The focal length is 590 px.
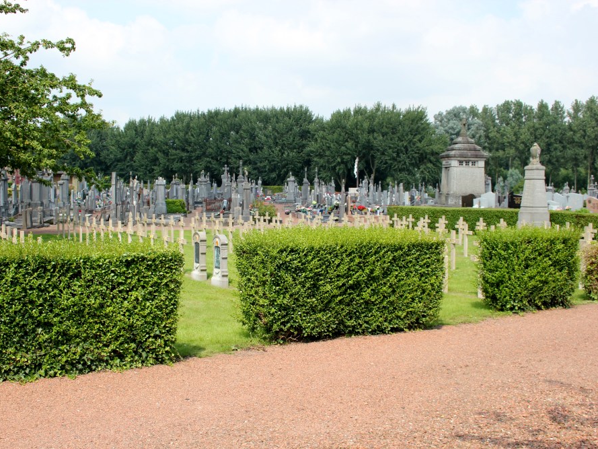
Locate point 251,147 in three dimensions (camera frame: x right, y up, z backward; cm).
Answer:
(-503, 807, -6230)

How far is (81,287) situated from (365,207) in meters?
26.9

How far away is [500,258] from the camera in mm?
9311

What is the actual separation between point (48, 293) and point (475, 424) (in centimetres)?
402

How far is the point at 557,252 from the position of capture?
30.8 feet

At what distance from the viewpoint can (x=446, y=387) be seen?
5429mm

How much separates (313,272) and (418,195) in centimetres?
3763

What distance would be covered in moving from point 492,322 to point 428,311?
1.20 m

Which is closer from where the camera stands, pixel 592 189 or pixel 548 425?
pixel 548 425

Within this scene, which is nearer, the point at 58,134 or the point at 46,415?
the point at 46,415

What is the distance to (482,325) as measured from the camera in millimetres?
8341

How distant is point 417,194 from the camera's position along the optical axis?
4403 centimetres

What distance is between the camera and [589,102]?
206 feet

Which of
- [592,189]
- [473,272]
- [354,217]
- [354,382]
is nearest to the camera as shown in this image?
[354,382]

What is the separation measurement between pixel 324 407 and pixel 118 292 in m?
2.43

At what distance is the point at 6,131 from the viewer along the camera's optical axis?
14283 millimetres

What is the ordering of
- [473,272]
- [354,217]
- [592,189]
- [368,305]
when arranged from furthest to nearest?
[592,189], [354,217], [473,272], [368,305]

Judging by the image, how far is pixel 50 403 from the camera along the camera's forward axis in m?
5.02

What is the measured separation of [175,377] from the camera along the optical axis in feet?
19.0

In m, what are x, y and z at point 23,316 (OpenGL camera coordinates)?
(-2.61, -0.87, -5.57)

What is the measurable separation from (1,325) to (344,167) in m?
52.9

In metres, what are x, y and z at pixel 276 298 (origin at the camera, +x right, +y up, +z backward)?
(-0.27, -0.89, -7.10)

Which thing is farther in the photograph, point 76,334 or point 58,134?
point 58,134
